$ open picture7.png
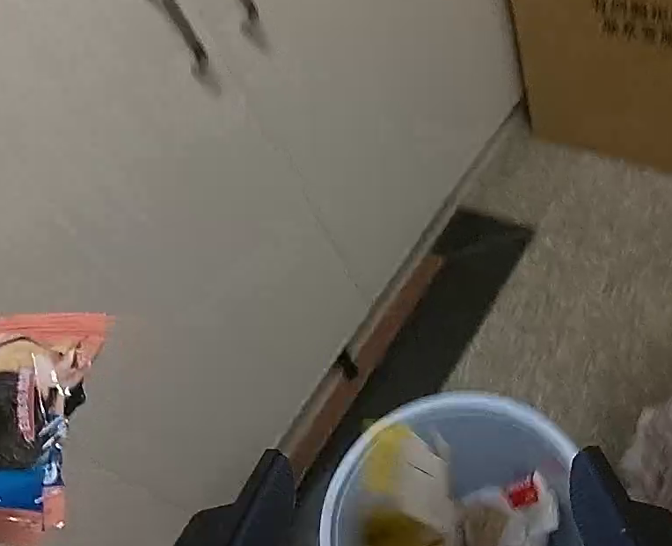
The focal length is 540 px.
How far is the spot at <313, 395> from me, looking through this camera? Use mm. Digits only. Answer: 772
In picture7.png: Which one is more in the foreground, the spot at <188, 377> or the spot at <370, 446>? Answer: spot at <370, 446>
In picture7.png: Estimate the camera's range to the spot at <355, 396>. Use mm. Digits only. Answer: 809
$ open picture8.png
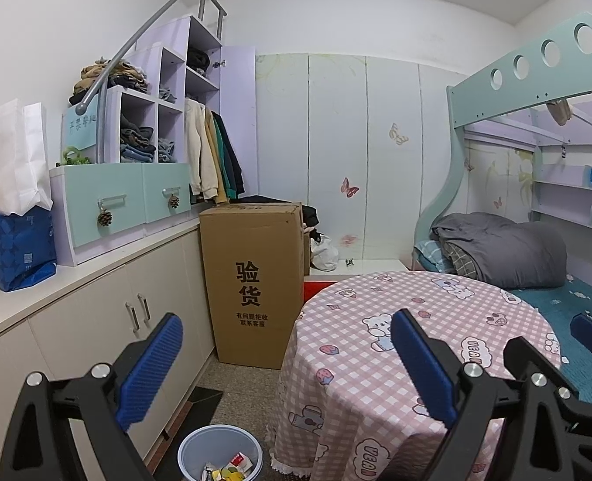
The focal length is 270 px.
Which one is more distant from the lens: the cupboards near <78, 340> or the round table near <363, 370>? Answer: cupboards
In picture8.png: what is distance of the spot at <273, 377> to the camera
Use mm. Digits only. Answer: 1224
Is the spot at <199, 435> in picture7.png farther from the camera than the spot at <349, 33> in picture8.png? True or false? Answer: False
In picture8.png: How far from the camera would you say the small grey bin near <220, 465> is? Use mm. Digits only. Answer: 644
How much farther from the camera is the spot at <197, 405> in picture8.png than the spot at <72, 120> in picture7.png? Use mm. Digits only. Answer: 600
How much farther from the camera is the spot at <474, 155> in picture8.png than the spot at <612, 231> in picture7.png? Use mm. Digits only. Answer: 767
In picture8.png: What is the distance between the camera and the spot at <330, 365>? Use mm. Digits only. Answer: 363
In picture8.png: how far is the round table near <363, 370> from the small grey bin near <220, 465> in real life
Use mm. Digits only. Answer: 734
